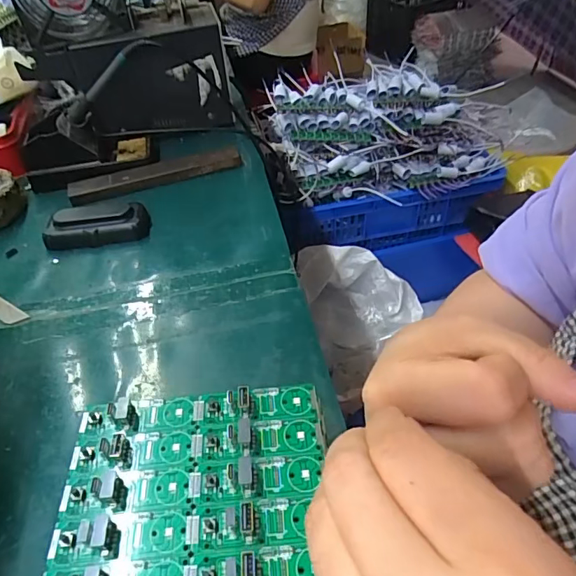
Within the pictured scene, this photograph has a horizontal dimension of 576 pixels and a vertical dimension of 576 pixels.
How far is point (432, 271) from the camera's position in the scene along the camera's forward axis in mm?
1261

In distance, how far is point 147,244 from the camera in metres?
0.50

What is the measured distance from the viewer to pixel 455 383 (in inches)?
6.04

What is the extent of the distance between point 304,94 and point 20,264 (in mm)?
833

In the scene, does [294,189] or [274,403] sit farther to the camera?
[294,189]

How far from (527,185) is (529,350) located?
1141 millimetres

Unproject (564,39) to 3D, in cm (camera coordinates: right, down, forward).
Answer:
(102.9, -92.7, 176.8)

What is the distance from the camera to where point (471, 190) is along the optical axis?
3.726ft

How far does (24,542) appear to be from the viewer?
0.30 meters

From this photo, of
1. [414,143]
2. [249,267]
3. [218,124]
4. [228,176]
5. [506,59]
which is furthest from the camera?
[506,59]

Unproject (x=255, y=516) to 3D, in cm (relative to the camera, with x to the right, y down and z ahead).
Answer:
(-1.6, 11.2, 23.5)

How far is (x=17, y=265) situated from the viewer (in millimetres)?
483

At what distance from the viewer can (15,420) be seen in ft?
1.18

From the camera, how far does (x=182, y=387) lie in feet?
1.22

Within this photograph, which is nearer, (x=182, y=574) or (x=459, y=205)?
(x=182, y=574)

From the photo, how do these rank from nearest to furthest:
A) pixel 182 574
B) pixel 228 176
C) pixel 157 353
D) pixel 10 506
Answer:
1. pixel 182 574
2. pixel 10 506
3. pixel 157 353
4. pixel 228 176

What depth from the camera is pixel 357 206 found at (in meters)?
1.10

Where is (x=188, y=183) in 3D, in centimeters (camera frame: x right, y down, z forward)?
(-12.1, -12.8, 57.0)

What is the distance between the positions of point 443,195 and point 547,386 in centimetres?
103.4

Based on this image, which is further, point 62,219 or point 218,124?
point 218,124

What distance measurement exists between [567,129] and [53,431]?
205.4 centimetres

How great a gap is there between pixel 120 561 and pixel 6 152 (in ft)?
1.70

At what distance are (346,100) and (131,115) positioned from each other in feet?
2.04
